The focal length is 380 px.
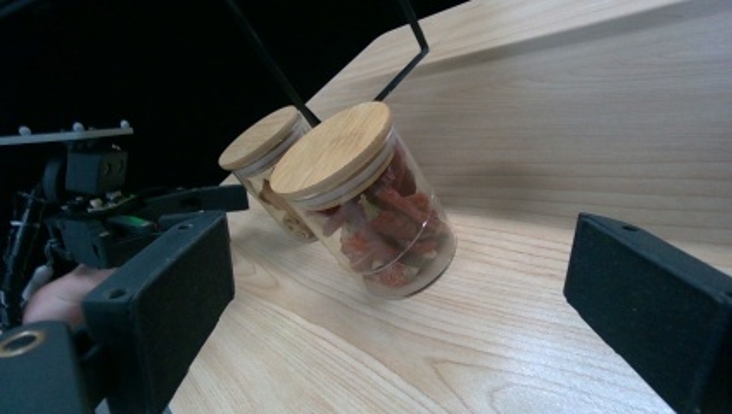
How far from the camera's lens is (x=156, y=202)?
0.350 metres
